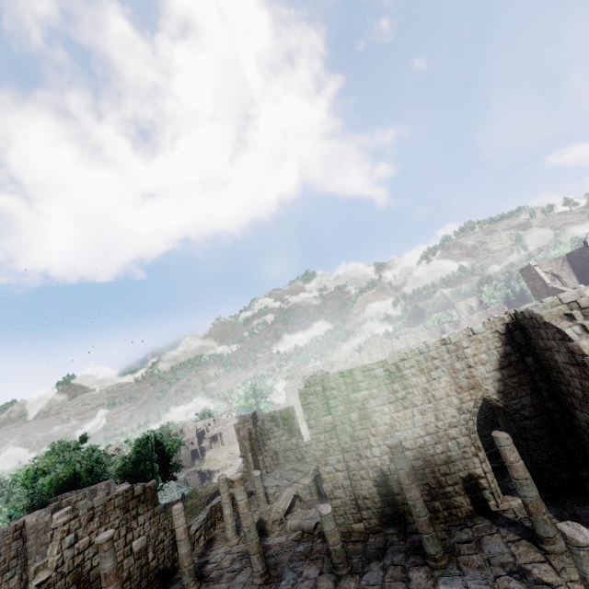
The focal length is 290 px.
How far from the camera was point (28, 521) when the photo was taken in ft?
64.0

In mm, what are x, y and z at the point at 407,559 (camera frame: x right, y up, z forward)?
(4079, -9574, 10656)

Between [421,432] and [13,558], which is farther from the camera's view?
[13,558]

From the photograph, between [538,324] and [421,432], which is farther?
[421,432]

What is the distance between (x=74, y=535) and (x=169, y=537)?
209 inches

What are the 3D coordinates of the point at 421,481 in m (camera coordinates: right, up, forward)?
(5.59, -8.22, 12.92)

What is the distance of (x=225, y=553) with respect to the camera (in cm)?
1514

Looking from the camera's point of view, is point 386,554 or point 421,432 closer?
point 386,554

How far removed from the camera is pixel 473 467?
12391mm

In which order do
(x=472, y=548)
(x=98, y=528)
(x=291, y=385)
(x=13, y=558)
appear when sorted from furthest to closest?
(x=291, y=385), (x=13, y=558), (x=98, y=528), (x=472, y=548)

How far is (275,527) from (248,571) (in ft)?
11.4

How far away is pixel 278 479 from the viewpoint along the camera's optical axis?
22469 millimetres

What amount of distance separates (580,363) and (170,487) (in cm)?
7951

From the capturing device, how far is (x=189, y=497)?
3641 cm

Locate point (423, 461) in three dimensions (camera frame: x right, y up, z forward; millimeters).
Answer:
(5722, -7391, 13031)

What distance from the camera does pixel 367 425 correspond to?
1402cm

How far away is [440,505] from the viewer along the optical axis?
12.6 meters

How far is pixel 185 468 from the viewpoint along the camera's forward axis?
74.2m

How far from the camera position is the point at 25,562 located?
1883cm

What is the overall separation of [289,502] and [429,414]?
10.3 metres

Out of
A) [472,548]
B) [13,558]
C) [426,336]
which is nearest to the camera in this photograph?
[472,548]

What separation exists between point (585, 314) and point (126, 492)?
2192 cm

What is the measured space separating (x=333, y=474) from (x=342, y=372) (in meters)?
4.70
